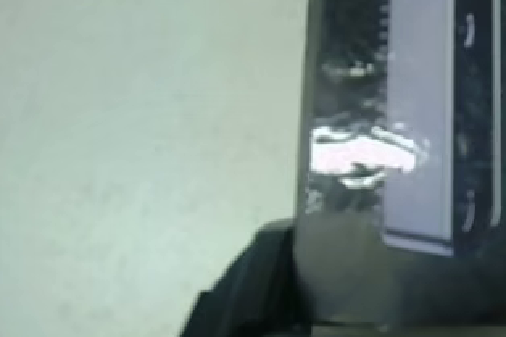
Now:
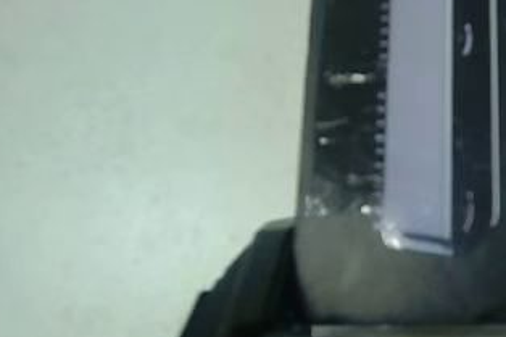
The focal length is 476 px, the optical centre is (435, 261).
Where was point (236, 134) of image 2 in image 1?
[263, 32]
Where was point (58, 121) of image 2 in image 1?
[113, 8]
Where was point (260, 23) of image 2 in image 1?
out of view
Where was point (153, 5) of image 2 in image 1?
out of view
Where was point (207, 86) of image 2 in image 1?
out of view
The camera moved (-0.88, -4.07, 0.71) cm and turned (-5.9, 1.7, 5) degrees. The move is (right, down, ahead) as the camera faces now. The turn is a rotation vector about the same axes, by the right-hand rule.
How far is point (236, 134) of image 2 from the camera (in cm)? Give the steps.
In image 1: (263, 32)
Lens distortion: small
Without the rotation = (263, 32) rotated by (5.9, -1.7, -5) degrees = (214, -17)
Parallax in y = -17 - 134 = -151 px
Pixels from centre = -17 - 261 = -278 px
Depth = (focal length * move down - pixels from centre * move ahead) / parallax = (476 * (-4.07) - (-278) * 0.71) / (-151) = (-1937.32 - (-197.38)) / (-151) = -1739.94 / (-151) = 11.5 cm
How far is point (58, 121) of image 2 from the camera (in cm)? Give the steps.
In image 1: (113, 8)
Lens distortion: small
Without the rotation = (113, 8) rotated by (5.9, -1.7, -5) degrees = (46, -32)
Parallax in y = -32 - 121 = -153 px
Pixels from centre = -32 - 261 = -293 px
Depth = (focal length * move down - pixels from centre * move ahead) / parallax = (476 * (-4.07) - (-293) * 0.71) / (-153) = (-1937.32 - (-208.03)) / (-153) = -1729.29 / (-153) = 11.3 cm
